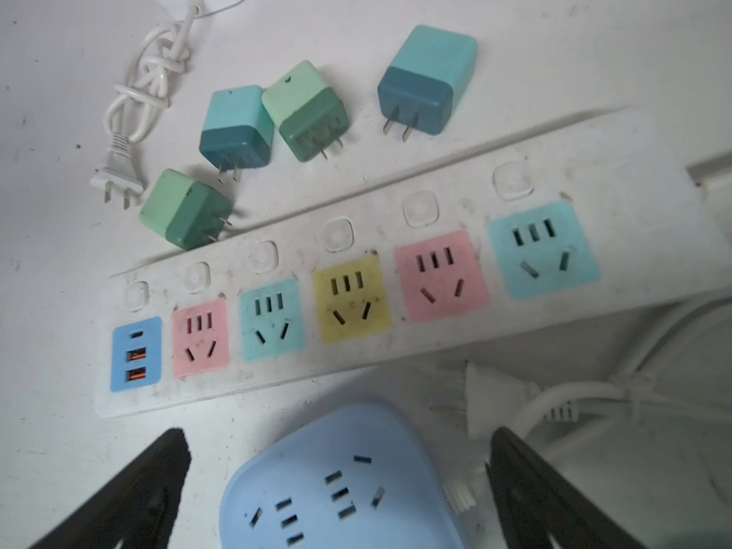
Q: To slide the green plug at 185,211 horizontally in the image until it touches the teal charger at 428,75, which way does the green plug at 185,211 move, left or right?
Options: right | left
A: right
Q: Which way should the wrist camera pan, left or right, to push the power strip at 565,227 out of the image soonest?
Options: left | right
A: left
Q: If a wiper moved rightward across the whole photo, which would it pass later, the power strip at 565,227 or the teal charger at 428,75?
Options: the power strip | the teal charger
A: the power strip
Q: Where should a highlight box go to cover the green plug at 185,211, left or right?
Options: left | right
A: left
